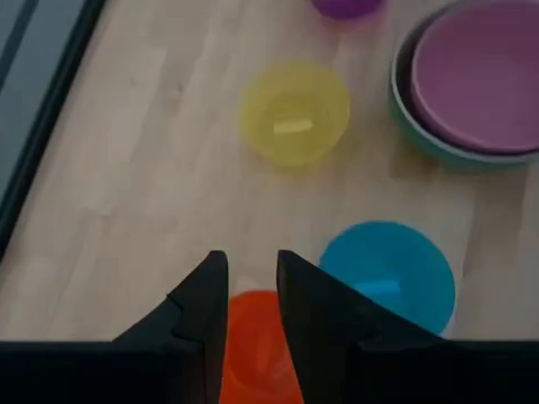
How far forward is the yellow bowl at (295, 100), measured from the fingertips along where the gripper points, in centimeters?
Around 35.5 cm to go.
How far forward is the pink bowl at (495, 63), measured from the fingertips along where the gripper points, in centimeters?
Around 25.7 cm to go.
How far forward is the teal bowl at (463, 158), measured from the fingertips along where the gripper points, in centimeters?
Around 22.1 cm to go.
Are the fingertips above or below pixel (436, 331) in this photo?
In the photo, the fingertips are above pixel (436, 331).
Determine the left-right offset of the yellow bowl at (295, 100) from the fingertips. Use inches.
About 3.0 in right.
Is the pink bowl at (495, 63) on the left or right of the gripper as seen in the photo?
The answer is right.
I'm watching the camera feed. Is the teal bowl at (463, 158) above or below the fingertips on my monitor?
In the photo, the teal bowl at (463, 158) is above the fingertips.
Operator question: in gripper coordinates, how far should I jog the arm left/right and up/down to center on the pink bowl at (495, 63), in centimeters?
Move 23.7 cm right and 6.6 cm up.
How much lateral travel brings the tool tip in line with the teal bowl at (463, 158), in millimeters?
I'd say 203 mm right.
